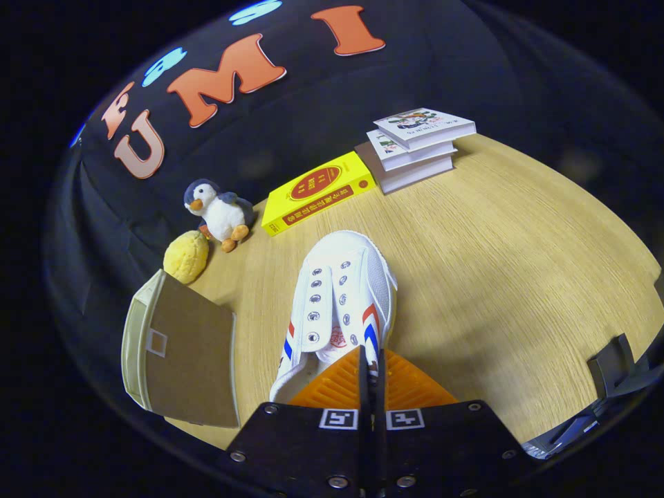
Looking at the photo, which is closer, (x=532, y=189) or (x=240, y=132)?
(x=532, y=189)

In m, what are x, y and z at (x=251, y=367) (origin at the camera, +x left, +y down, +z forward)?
(0.131, 0.199, 0.283)

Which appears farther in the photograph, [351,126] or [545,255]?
[351,126]

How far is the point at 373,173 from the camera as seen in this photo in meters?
0.43

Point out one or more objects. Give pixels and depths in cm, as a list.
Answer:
- counter (510,277): 20.0 cm
- white shoe (340,304): 16.0 cm

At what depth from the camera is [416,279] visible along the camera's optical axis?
26.5 centimetres

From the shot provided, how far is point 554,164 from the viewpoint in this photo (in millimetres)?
569

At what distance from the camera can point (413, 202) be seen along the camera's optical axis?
0.38 meters

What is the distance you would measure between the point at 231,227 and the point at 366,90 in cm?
59.6

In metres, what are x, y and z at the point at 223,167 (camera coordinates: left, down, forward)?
(0.395, -0.326, 0.687)

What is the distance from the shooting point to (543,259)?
186 mm

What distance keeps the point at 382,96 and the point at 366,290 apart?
69.8 cm

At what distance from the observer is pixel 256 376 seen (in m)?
0.27

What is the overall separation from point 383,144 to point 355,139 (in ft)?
0.82

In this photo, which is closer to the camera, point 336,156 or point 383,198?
point 383,198

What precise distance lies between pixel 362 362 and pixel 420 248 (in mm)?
226

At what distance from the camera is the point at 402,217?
363 millimetres

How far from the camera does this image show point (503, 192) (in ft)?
0.95
